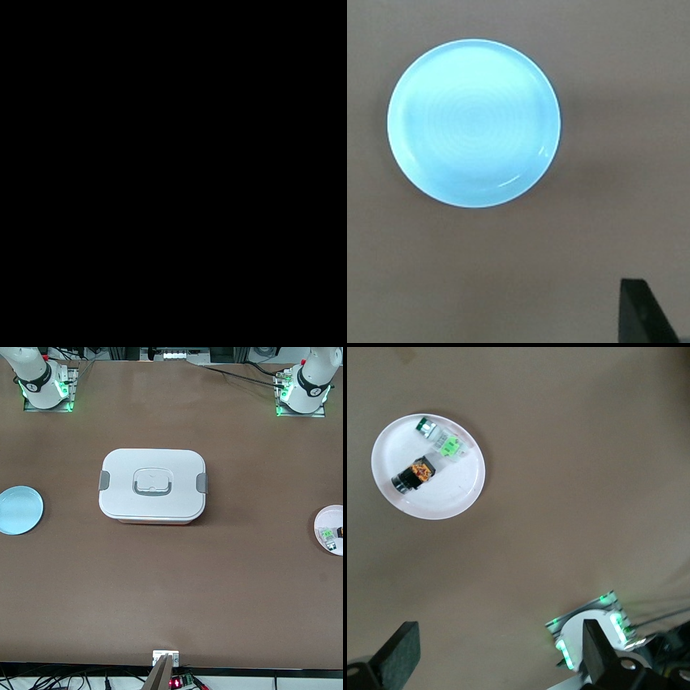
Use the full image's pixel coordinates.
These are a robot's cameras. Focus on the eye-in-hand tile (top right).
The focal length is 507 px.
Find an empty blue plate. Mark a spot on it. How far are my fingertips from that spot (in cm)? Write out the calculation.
Where the fingertips would meet: at (476, 290), depth ≈ 16.4 cm
Empty blue plate: at (475, 125), depth ≈ 55.4 cm
Ahead = object depth - fingertip depth = 55.4 - 16.4 = 39.0 cm
Right of the fingertips ≈ -2.6 cm
Down from the fingertips ≈ -3.9 cm
Distance = sqrt(ahead^2 + right^2 + down^2) = sqrt(39.0^2 + (-2.6)^2 + (-3.9)^2) = 39.3 cm
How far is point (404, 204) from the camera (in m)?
0.572
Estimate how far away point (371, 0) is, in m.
0.531
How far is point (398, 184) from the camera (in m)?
0.568
